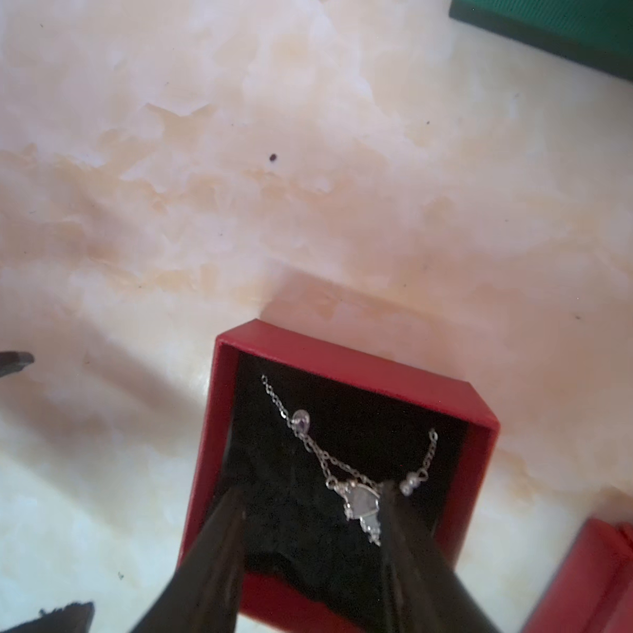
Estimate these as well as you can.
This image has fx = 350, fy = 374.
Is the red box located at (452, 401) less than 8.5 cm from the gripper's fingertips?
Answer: yes
